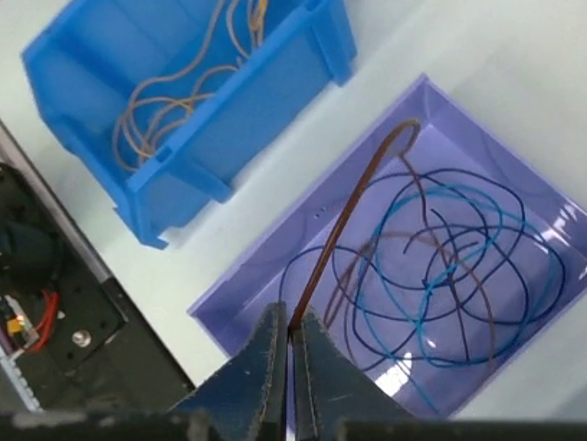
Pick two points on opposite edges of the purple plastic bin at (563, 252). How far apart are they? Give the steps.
Actual size ≈ 18.1 cm
Edges: (313, 185), (497, 370)
Size in the image = √((497 − 313)² + (370 − 185)²) = 261 px
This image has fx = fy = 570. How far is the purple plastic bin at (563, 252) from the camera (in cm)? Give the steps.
Distance = focal length × actual size / size in the image = 570 × 18.1 / 261 = 39.5 cm
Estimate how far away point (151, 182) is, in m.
0.369
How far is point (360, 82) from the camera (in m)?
0.455
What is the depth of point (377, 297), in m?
0.421
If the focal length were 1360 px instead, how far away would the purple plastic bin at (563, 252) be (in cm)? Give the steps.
Distance = focal length × actual size / size in the image = 1360 × 18.1 / 261 = 94.3 cm
